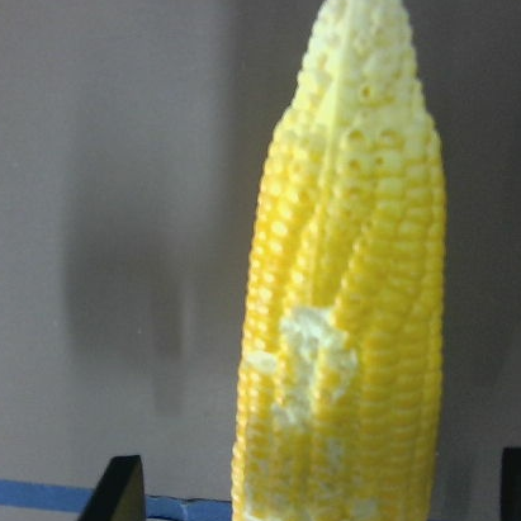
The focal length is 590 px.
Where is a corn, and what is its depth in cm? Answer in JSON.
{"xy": [340, 369], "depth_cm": 12.5}
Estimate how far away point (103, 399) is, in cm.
17.9
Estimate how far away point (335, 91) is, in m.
0.120
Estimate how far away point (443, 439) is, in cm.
18.0
